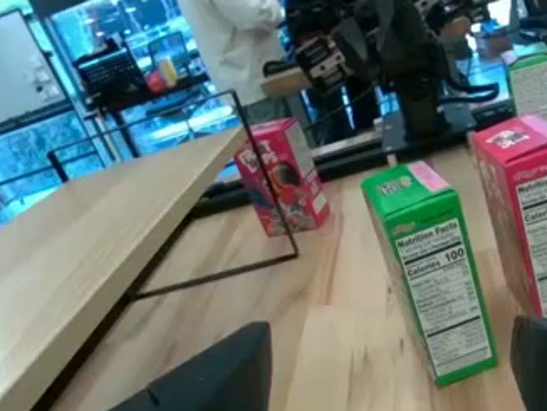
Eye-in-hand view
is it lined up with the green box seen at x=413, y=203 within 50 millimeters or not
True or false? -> True.
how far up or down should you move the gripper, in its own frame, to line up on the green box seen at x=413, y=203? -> Down 21 millimeters.
